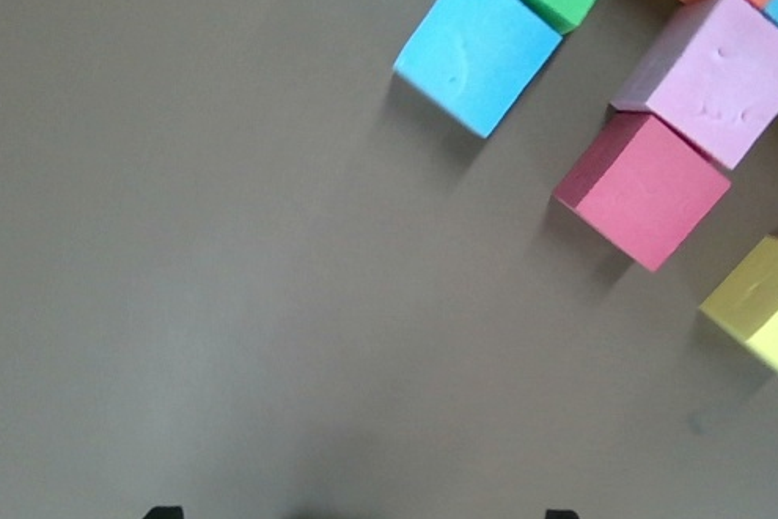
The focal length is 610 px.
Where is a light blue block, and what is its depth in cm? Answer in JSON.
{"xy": [480, 44], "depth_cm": 29.5}
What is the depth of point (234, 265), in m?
0.39
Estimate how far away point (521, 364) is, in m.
0.41
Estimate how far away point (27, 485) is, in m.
0.45
